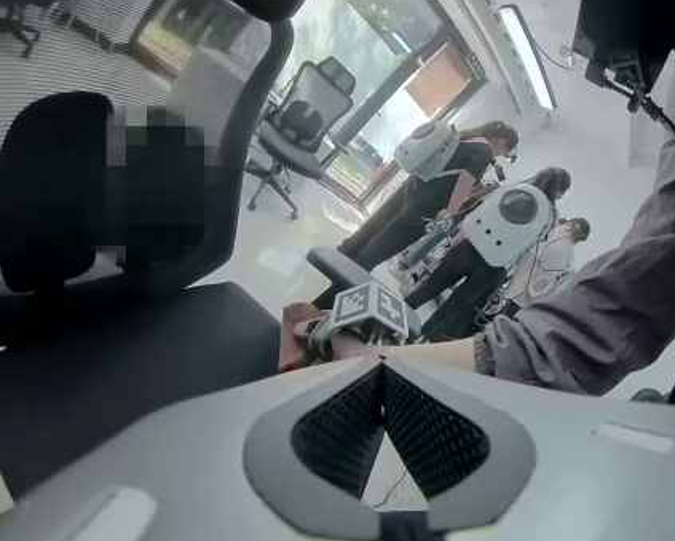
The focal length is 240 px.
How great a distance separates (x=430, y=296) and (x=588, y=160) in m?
2.689

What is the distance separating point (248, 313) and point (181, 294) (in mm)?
129

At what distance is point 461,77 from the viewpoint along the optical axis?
2.230m

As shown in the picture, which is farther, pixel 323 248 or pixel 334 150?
pixel 334 150

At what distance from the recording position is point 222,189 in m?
0.413

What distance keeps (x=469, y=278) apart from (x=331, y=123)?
1.583 metres

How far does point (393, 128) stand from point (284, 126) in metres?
1.664

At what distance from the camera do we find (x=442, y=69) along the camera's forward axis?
216.9 centimetres

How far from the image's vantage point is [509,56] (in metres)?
1.710

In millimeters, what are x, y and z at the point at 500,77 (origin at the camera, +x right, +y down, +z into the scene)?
(1961, -2412, 1988)

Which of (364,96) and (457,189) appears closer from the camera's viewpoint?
(457,189)

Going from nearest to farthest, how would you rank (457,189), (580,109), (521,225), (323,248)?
(323,248), (521,225), (457,189), (580,109)

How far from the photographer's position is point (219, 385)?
1.146 feet

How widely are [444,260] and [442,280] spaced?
0.114 meters

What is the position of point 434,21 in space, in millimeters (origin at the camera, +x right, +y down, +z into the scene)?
(994, -2861, 1750)

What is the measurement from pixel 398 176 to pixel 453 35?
1.988 metres

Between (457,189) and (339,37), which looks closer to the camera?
(457,189)

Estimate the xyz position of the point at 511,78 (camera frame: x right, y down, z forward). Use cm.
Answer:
(207.8, -236.1, 191.4)

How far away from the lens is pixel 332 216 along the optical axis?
2529 millimetres

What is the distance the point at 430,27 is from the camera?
1.812m

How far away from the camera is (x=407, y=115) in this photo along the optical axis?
2.574m

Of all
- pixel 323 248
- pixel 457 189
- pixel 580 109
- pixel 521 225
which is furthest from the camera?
pixel 580 109

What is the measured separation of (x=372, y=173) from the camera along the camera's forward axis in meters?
3.107
